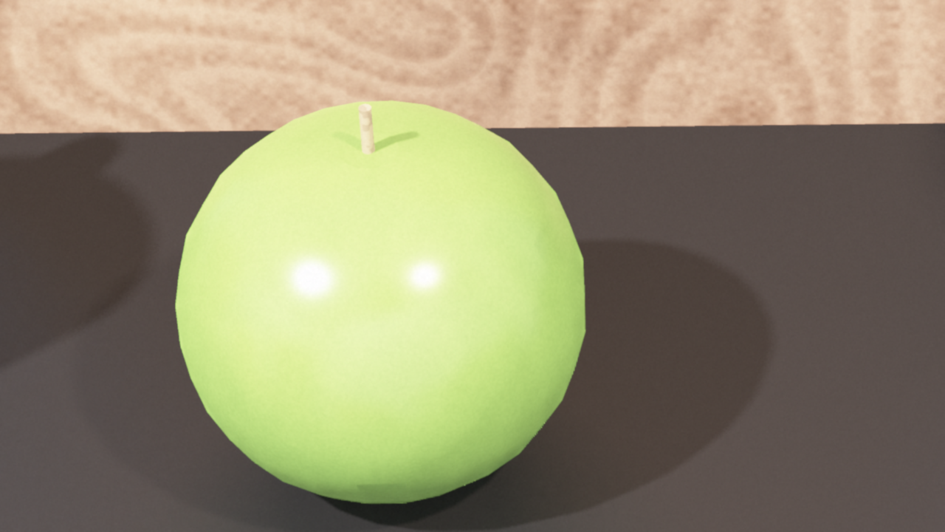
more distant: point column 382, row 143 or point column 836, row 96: point column 836, row 96
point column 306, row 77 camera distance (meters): 0.910
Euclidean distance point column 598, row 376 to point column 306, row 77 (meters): 0.112
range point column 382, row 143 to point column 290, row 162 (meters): 0.018
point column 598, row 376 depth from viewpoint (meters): 0.845
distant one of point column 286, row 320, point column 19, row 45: point column 19, row 45
